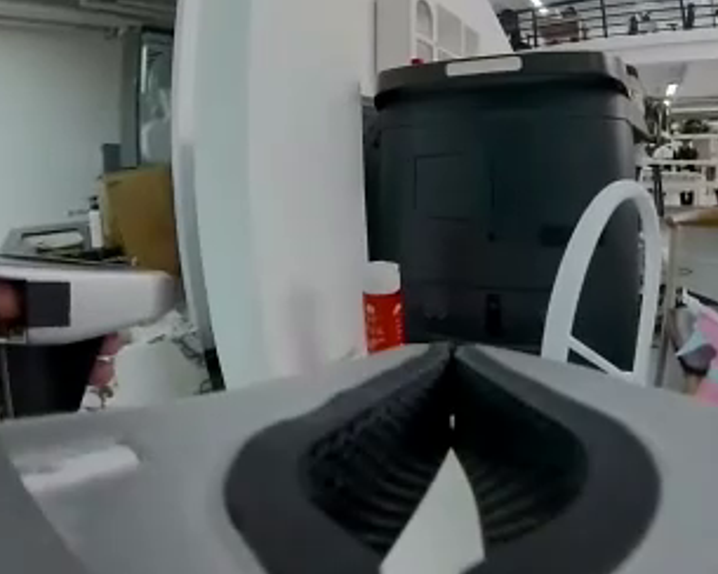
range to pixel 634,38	124.1 inches.
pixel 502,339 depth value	26.4 inches.
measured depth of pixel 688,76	123.5 inches.
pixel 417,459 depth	4.1 inches.
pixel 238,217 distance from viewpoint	21.4 inches.
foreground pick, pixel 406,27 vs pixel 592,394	Pixel 592,394.
